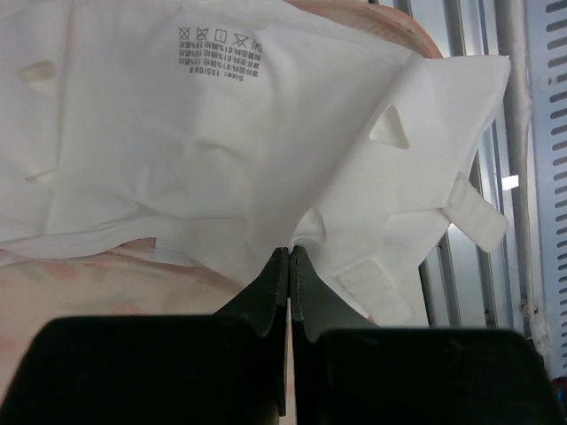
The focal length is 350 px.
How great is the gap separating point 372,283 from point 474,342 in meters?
0.13

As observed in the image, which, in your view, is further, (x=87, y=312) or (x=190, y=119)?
(x=87, y=312)

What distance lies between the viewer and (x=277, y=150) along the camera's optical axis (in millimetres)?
182

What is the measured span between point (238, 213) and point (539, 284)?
24.1 cm

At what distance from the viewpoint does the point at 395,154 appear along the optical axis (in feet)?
0.50

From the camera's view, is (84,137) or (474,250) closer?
(84,137)

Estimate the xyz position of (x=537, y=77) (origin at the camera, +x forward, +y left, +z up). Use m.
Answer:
(0.220, -0.160, 0.087)

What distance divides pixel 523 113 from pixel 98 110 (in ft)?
0.84

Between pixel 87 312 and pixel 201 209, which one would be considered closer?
pixel 201 209

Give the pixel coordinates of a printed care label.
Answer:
(222,57)

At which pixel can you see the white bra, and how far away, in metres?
(222, 142), 0.174 metres

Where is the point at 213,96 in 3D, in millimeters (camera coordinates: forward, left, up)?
(167, 36, 56)

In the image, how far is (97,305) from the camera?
0.747 ft

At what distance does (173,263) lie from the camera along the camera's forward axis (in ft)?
0.71

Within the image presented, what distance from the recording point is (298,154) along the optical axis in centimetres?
17.9

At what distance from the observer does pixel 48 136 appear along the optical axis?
17.1 centimetres

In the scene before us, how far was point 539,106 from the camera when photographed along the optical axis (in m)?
0.23

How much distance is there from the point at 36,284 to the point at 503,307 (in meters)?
0.34

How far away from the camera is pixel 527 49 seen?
21.4cm
